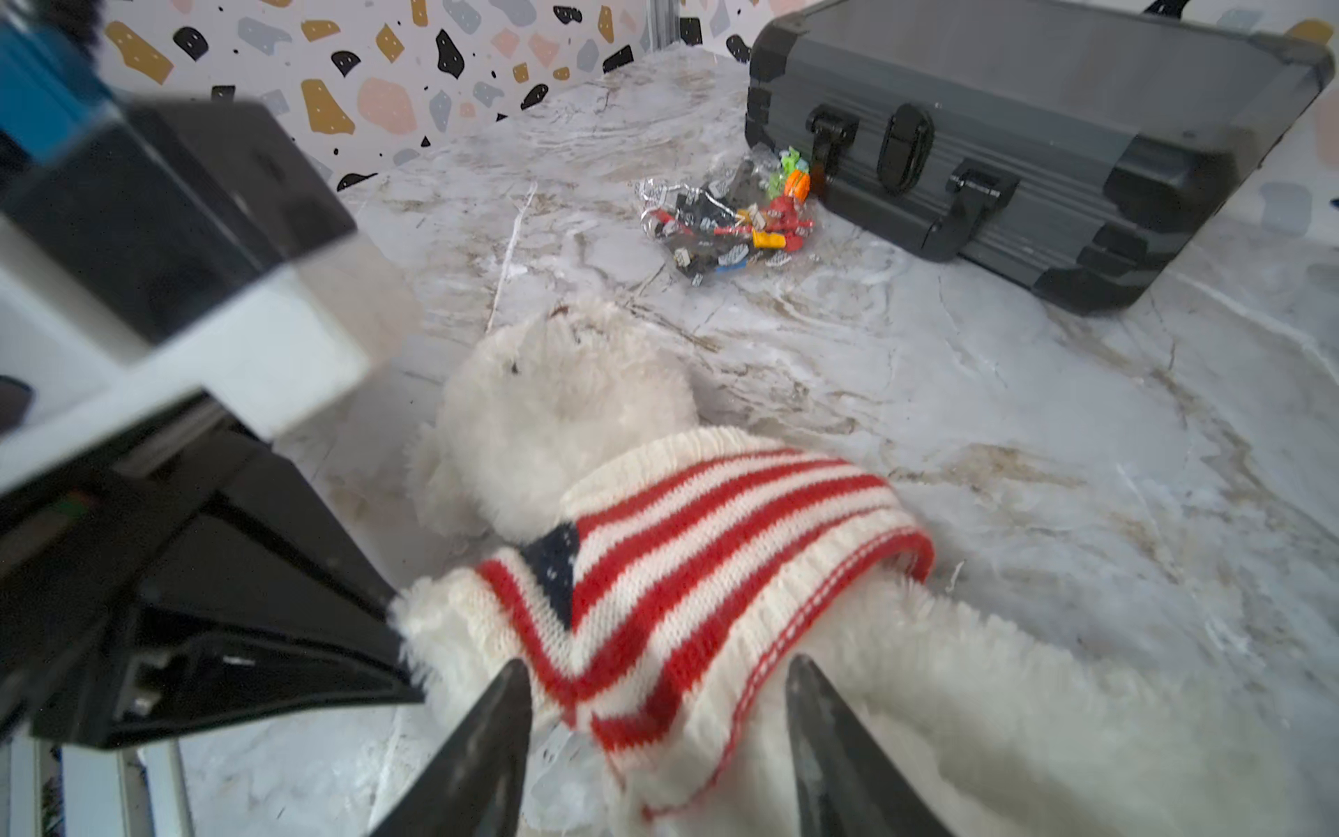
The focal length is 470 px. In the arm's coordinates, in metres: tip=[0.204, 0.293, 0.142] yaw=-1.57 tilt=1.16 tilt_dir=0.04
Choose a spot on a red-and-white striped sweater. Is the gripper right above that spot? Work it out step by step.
Red-and-white striped sweater: pixel (711, 550)
Where the gripper would land: (665, 712)
Error right in the image ≈ 0.015 m
Error up in the image ≈ 0.037 m
Image right, in the arm's axes = (cos(yaw), sin(yaw)) = (cos(-1.57), sin(-1.57)) = (0.001, -1.000)
Image up, in the arm's axes = (-sin(yaw), cos(yaw)) = (1.000, 0.001)
Move = error right · image right + error up · image up = 0.015 · (0.001, -1.000) + 0.037 · (1.000, 0.001) = (0.037, -0.015) m
Target = tip + move = (0.204, 0.293) + (0.037, -0.015) = (0.241, 0.278) m
Length of the move = √(0.037² + (-0.015)²) = 0.040 m
Lined up (within 0.02 m)? 0.040 ≥ 0.02, so no
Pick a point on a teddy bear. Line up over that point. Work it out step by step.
Teddy bear: pixel (557, 420)
Where the gripper would land: (665, 712)
Error right in the image ≈ -0.043 m
Error up in the image ≈ 0.098 m
Image right, in the arm's axes = (cos(yaw), sin(yaw)) = (cos(-1.57), sin(-1.57)) = (0.001, -1.000)
Image up, in the arm's axes = (-sin(yaw), cos(yaw)) = (1.000, 0.001)
Move = error right · image right + error up · image up = -0.043 · (0.001, -1.000) + 0.098 · (1.000, 0.001) = (0.098, 0.043) m
Target = tip + move = (0.204, 0.293) + (0.098, 0.043) = (0.302, 0.336) m
Length of the move = √(0.098² + 0.043²) = 0.107 m
Lined up before the move (within 0.02 m)? 0.107 ≥ 0.02, so no
